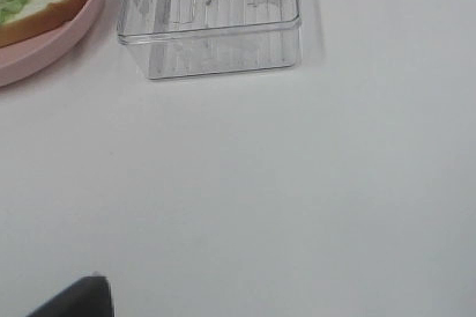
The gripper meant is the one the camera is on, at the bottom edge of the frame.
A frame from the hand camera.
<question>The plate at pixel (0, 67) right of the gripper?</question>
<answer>No</answer>
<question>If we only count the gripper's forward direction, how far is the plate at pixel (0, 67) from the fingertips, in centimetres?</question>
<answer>32.8</answer>
